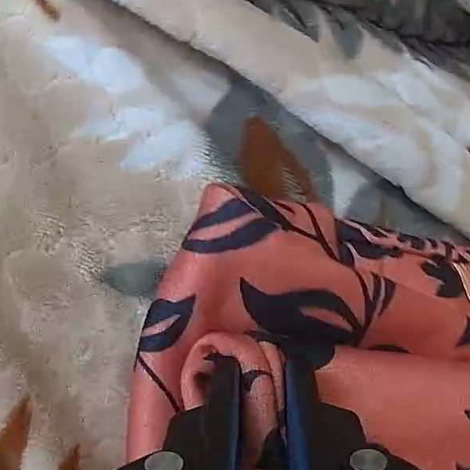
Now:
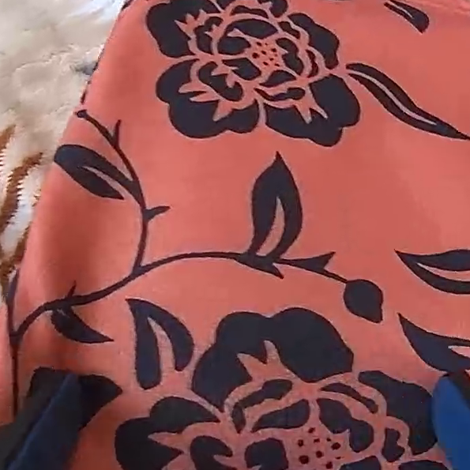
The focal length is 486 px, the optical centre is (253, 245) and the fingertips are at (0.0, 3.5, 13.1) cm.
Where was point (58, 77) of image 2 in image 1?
[74, 290]
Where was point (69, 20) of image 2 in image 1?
[75, 145]
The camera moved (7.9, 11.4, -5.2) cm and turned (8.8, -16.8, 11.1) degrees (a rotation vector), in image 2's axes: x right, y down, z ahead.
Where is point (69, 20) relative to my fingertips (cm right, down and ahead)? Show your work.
Same point in image 1: (75, 145)
Lens distortion: too large to triangulate
Depth by eye ≈ 21.3 cm
Right of the camera ≈ -9.3 cm
Down from the camera ≈ -11.3 cm
Offset = (right, down, depth) - fingertips = (-9.3, -11.3, 21.3) - (0.0, 3.5, 13.1) = (-9.3, -14.8, 8.2) cm
Would the fingertips close on that exact spot? no
